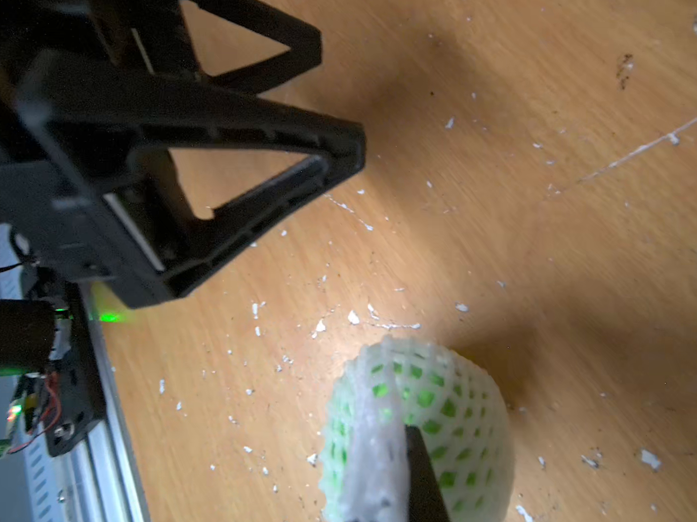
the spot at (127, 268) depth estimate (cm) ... 10.5
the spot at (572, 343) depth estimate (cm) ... 15.5
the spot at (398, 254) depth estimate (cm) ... 20.8
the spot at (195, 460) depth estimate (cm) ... 26.8
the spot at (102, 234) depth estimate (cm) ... 9.6
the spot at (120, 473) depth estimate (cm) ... 30.3
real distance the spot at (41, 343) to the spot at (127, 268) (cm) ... 31.7
